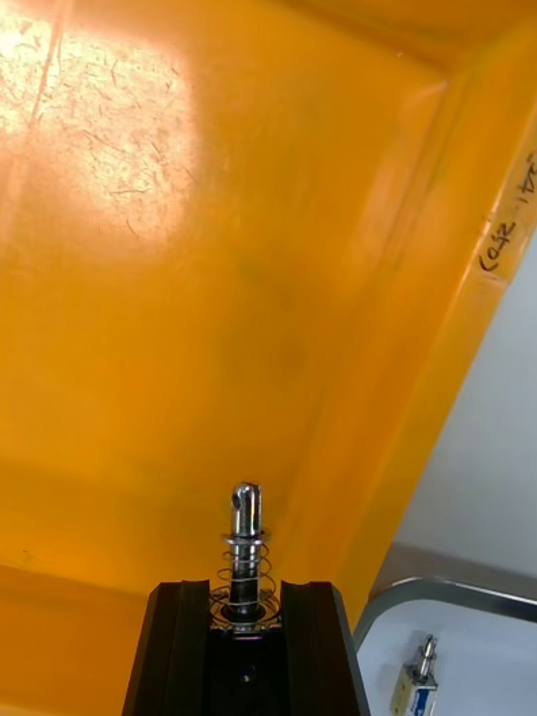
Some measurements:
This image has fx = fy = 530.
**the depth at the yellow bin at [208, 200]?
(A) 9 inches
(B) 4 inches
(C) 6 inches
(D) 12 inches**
(A)

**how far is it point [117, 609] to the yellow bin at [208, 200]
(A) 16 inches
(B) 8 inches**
(B)

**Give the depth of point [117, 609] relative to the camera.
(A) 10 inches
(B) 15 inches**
(A)

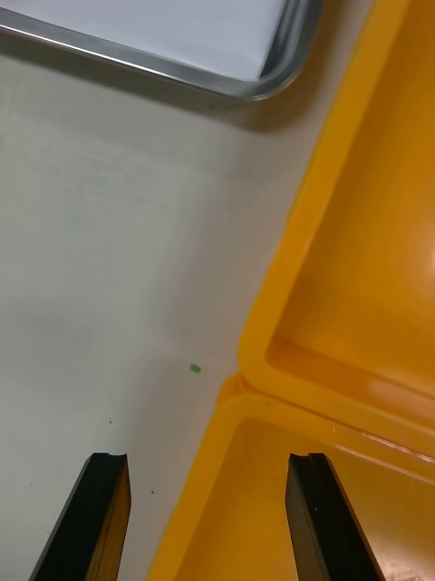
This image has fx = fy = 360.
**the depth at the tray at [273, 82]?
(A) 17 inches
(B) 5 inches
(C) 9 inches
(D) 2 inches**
(C)

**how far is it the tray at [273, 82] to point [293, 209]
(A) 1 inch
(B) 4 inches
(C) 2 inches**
(B)

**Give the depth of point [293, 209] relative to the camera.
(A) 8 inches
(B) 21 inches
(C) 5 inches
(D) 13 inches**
(A)

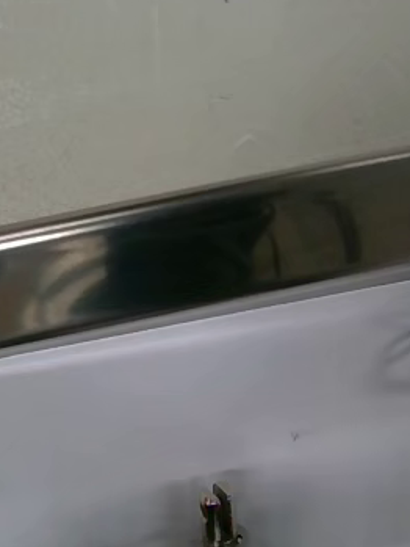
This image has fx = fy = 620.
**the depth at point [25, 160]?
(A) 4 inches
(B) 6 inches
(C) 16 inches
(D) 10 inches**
(A)

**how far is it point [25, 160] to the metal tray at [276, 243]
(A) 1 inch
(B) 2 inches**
(B)

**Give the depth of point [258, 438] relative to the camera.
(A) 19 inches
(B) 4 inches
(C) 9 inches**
(B)

